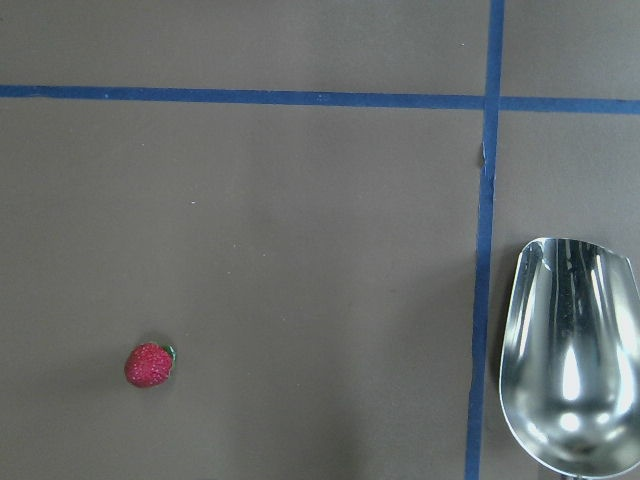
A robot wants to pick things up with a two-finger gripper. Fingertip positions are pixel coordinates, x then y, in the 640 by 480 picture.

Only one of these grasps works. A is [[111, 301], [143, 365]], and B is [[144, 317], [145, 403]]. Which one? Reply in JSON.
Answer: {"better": "B", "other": "finger_hits_object"}

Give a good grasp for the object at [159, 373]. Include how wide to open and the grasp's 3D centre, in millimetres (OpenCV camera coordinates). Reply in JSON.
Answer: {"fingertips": [[138, 329], [173, 392]], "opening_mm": 53, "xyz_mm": [-122, 90, 340]}

